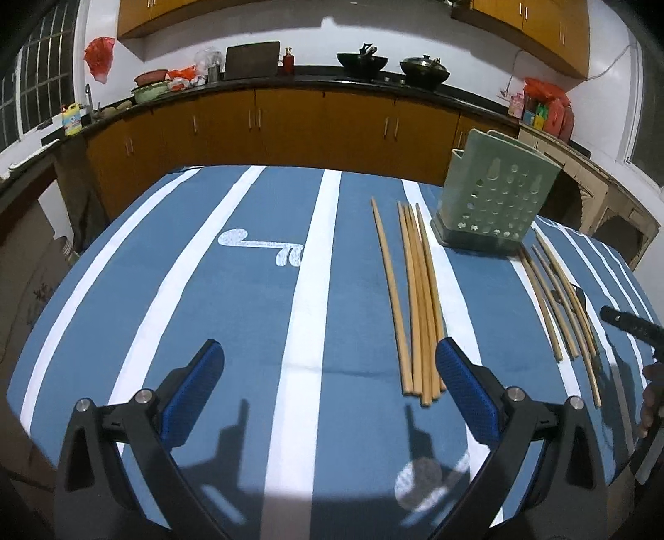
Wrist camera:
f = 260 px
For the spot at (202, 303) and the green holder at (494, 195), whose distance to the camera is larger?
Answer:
the green holder at (494, 195)
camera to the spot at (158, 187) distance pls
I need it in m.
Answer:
around 0.355m
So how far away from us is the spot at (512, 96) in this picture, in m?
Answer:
around 1.295m
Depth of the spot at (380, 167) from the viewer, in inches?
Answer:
around 55.3in
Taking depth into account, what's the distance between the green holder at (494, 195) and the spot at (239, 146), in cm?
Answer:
around 150.2cm
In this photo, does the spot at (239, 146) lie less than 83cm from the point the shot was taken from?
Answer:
no
